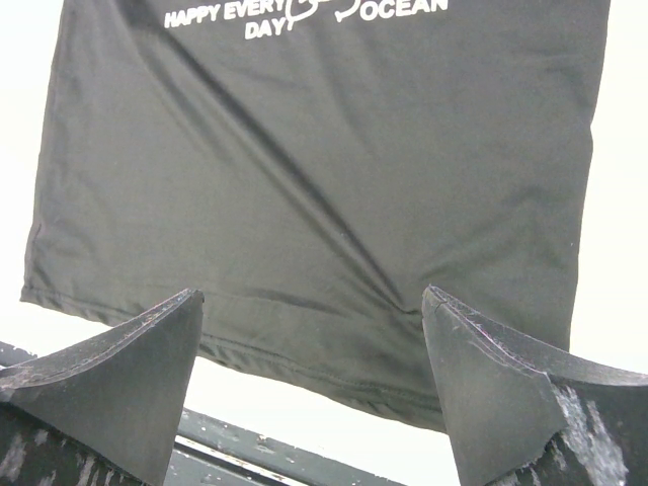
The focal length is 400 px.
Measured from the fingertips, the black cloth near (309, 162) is 16.1 cm away.
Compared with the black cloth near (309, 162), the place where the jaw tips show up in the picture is lower.
